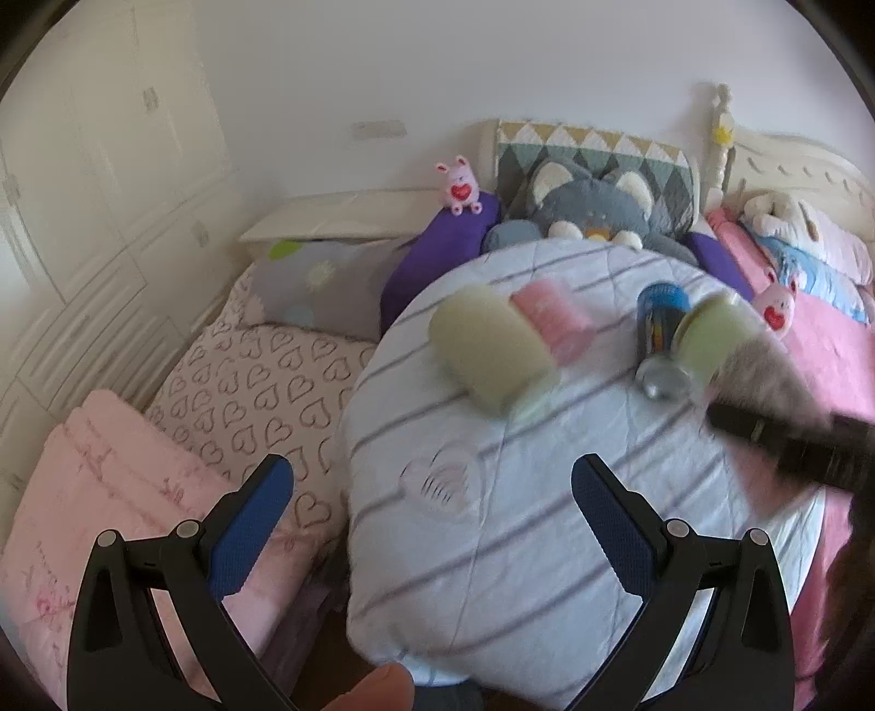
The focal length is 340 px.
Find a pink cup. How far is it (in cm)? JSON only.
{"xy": [553, 317], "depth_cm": 28.3}
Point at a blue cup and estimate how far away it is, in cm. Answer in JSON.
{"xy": [662, 339], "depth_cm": 24.3}
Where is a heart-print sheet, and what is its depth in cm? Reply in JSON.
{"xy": [256, 394], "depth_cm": 90.5}
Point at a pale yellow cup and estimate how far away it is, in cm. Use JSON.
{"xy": [489, 350], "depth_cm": 25.4}
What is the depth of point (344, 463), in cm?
29.0
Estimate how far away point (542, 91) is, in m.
0.83
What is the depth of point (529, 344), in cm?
25.2
